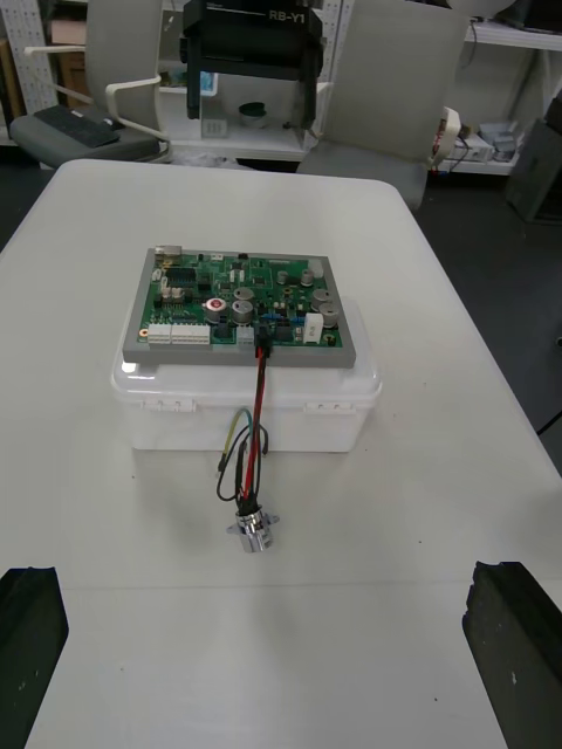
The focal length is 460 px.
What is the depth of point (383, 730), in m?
0.324
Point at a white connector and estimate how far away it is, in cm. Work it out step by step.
Position in the image: (178, 334)
Edges: (171, 334), (210, 334)
Apparent span = 210 - 171 = 39 px
Actual span ≈ 3.2 cm
Depth = focal length * actual span / apparent span = 460 * 3.2 / 39 = 37.7 cm
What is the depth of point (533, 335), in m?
1.803
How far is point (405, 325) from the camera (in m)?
0.674
